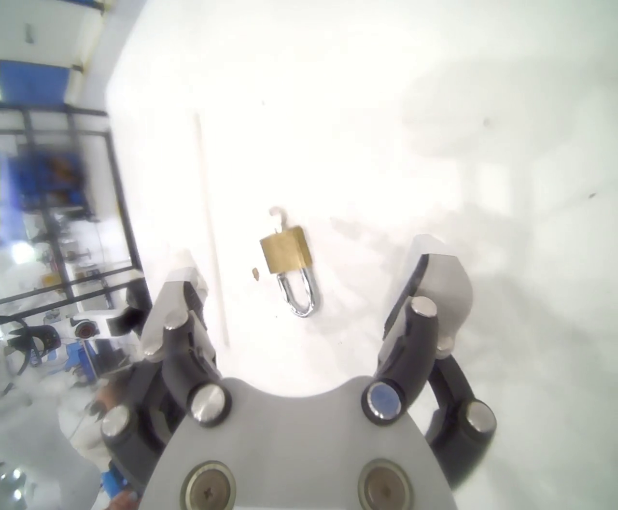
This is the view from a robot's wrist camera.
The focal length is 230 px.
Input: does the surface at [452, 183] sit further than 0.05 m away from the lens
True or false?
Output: True
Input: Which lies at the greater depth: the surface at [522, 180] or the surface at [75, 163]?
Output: The surface at [75, 163]
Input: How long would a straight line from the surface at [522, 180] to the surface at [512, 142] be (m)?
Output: 0.017 m
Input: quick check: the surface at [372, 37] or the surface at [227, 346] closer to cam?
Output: The surface at [372, 37]
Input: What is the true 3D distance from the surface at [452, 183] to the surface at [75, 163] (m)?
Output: 4.669 m
